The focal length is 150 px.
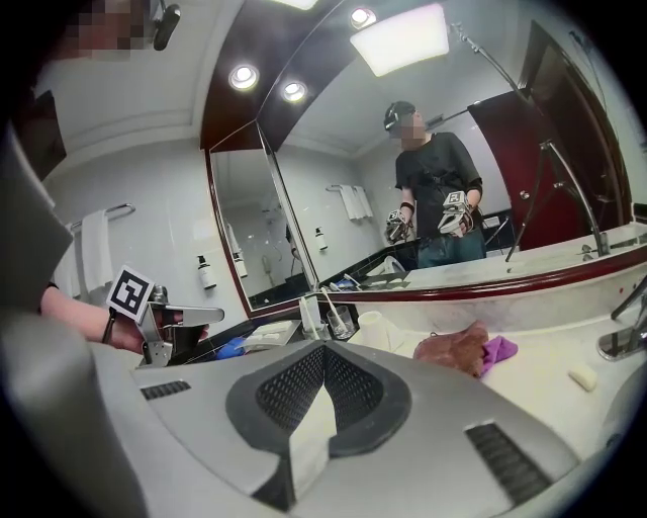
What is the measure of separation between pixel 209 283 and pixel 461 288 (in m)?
0.90

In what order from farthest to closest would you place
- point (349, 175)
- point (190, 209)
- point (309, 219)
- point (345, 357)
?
1. point (349, 175)
2. point (309, 219)
3. point (190, 209)
4. point (345, 357)

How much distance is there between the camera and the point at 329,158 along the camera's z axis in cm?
144.4

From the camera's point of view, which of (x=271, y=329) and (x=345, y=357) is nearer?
(x=345, y=357)

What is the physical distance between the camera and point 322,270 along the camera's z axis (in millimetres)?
1128

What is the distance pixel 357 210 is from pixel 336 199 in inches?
9.69

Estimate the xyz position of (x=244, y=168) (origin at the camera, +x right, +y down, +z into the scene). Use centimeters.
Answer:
(-56.4, -65.6, 88.5)

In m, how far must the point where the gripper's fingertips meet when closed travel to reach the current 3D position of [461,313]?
0.36

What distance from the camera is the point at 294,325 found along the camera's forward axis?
0.64 meters

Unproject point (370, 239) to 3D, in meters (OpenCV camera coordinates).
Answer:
(0.504, -0.261, 1.648)

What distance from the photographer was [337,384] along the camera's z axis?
8.3 cm

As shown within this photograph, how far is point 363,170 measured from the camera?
68.32 inches

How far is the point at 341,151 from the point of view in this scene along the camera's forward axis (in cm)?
155.0

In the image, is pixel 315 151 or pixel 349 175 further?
pixel 349 175

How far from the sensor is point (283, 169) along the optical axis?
1047 mm

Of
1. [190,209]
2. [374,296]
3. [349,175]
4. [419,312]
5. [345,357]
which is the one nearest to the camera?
[345,357]

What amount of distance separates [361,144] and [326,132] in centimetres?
56.6

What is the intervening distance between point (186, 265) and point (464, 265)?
4.632ft

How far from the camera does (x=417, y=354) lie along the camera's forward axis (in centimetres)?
27.7

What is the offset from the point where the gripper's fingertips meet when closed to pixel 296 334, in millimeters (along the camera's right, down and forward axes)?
(-117, 258, 512)

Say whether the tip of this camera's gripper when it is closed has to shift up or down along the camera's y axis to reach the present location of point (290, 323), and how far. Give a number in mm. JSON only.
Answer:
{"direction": "down", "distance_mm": 222}

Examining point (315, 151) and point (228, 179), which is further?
point (315, 151)

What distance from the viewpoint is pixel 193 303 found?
582 mm

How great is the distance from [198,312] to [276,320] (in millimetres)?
562

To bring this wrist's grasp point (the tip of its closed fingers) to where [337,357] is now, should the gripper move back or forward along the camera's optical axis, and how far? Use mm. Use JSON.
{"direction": "back", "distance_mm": 22}

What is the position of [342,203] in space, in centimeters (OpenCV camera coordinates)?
(16.5, -57.6, 142.7)

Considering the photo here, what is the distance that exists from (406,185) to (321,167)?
894 millimetres
